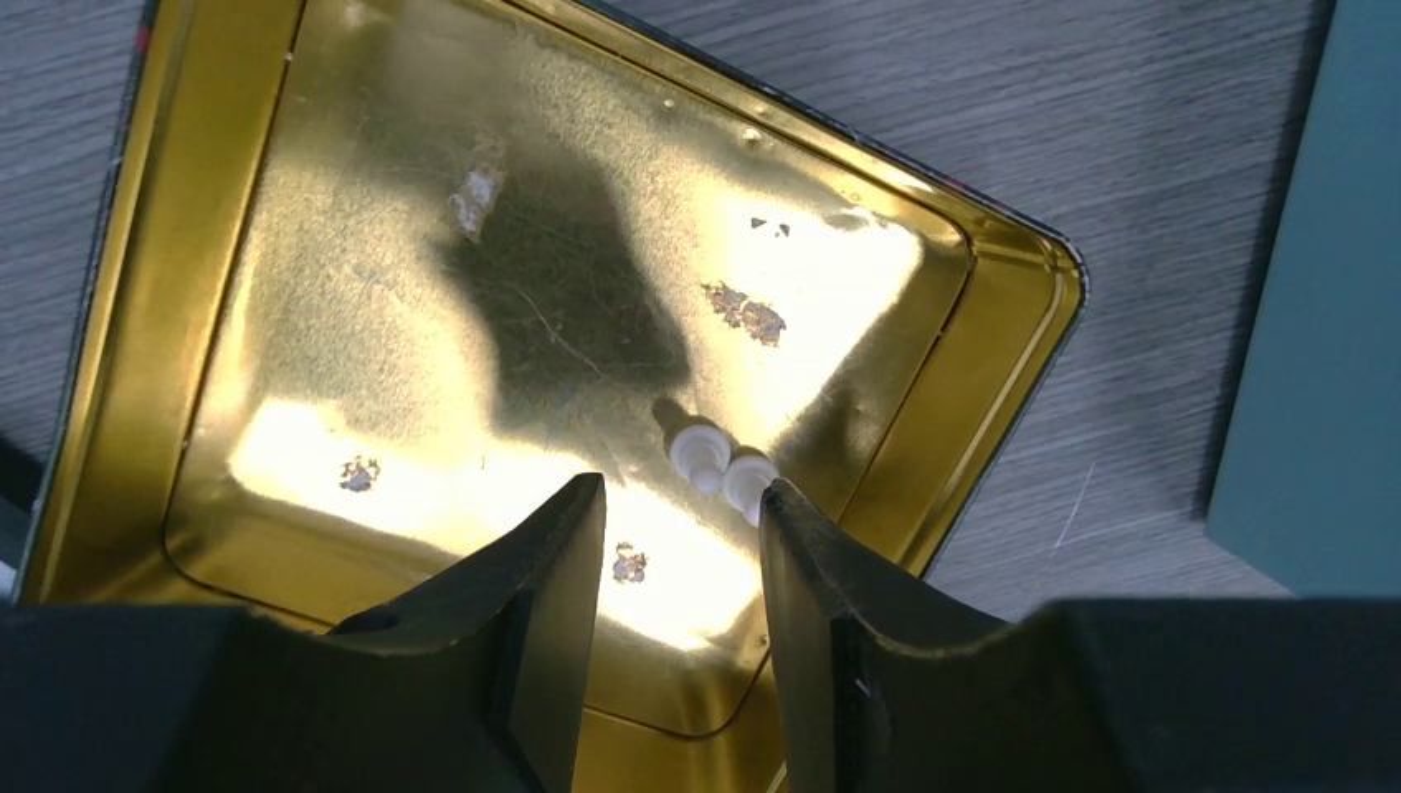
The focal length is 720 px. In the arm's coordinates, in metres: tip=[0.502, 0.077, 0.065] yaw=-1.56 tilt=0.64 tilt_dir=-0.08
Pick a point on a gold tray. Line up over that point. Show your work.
Gold tray: pixel (493, 243)
Where the gripper would land: (669, 437)
Error right in the picture ≈ -0.042 m
Error up in the picture ≈ 0.050 m
Picture right, in the arm's axes = (cos(yaw), sin(yaw)) = (cos(-1.56), sin(-1.56)) = (0.011, -1.000)
Picture up, in the arm's axes = (-sin(yaw), cos(yaw)) = (1.000, 0.011)
Move = error right * picture right + error up * picture up = -0.042 * (0.011, -1.000) + 0.050 * (1.000, 0.011) = (0.050, 0.043) m
Goal = tip + move = (0.502, 0.077) + (0.050, 0.043) = (0.552, 0.120) m
Length of the move = sqrt(0.050^2 + 0.043^2) = 0.066 m
Lined up before the move (within 0.02 m)? 0.066 >= 0.02, so no
